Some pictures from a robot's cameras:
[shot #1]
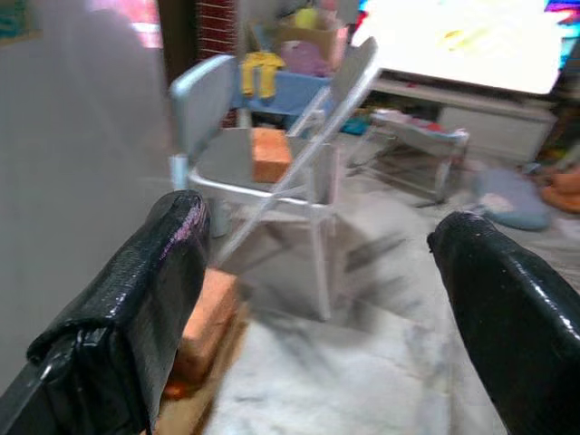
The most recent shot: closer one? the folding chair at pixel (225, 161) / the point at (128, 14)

the point at (128, 14)

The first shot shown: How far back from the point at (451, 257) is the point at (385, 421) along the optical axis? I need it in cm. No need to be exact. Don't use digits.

seventy-nine centimetres

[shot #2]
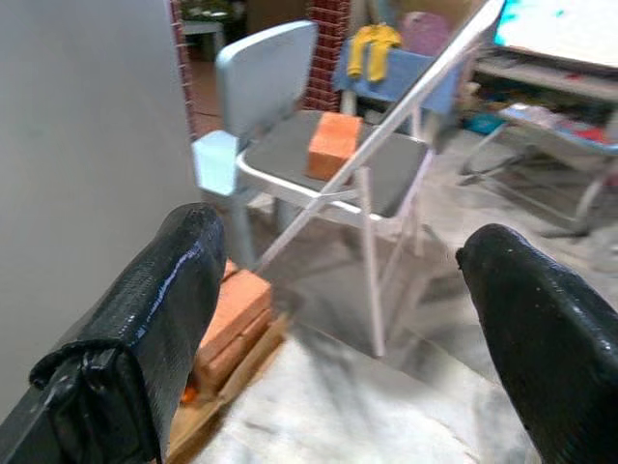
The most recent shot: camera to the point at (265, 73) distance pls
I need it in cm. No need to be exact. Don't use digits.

eighty-six centimetres

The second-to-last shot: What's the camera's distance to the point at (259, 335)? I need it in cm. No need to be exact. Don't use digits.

one hundred four centimetres

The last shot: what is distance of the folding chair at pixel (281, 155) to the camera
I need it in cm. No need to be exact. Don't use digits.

eighty-nine centimetres

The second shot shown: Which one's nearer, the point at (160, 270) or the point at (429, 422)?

the point at (160, 270)

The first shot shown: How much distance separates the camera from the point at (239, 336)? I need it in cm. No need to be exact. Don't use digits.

one hundred two centimetres

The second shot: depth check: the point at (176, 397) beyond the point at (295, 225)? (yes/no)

no

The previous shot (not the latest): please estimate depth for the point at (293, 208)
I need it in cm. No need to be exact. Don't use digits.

ninety-two centimetres

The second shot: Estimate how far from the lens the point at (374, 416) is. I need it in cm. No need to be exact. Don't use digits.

eighty-five centimetres

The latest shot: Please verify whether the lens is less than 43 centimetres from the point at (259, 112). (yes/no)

no

